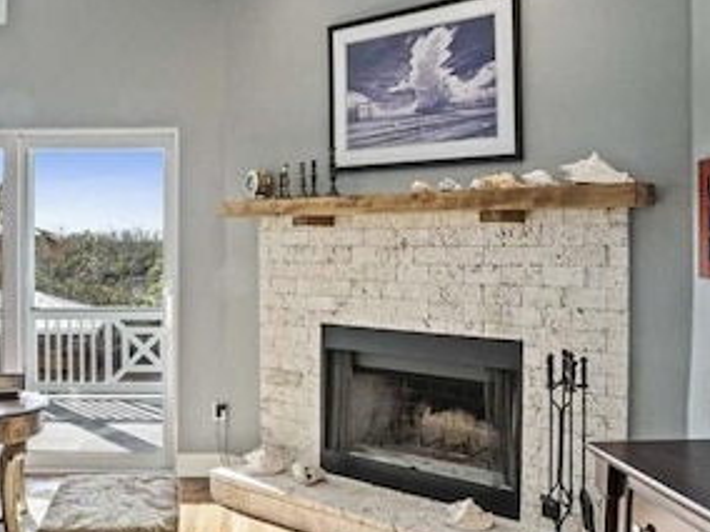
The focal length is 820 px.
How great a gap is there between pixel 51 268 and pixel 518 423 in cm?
276

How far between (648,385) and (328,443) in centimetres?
159

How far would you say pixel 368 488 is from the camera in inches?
161

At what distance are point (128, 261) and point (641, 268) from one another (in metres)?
2.74

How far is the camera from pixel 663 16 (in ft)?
11.7

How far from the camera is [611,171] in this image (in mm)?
3515

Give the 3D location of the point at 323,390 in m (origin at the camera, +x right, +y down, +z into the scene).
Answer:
(-0.18, 0.66, 4.35)

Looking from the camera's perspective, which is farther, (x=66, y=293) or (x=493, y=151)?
(x=66, y=293)

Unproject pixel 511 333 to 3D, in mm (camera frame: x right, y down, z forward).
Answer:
(671, 300, 3784)

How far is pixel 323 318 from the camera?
4.33 meters

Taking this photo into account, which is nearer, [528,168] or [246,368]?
[528,168]

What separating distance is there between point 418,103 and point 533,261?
95 cm

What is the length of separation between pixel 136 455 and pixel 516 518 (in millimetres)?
2237

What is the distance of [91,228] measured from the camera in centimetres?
468

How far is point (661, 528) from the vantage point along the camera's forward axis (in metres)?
2.44

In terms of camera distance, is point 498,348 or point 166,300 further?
point 166,300

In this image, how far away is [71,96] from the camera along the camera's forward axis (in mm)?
4598

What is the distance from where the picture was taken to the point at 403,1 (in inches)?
162

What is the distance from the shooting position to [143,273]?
15.5 ft

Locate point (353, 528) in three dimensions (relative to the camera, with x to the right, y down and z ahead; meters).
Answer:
(-0.02, 1.19, 3.76)

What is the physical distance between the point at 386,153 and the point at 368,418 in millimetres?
1363
